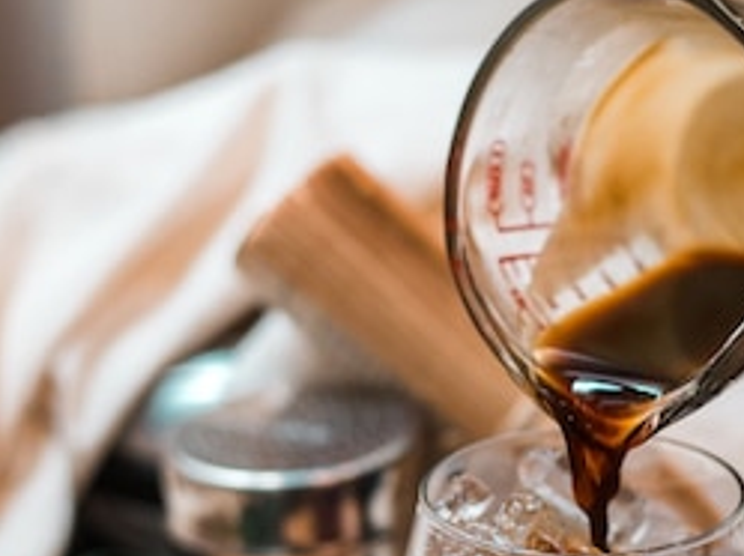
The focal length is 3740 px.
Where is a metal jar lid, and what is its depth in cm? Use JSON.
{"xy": [291, 470], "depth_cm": 87.8}
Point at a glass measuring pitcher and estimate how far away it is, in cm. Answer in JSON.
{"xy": [661, 195], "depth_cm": 82.0}
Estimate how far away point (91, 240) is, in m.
0.988
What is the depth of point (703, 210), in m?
0.818
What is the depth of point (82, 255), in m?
0.980
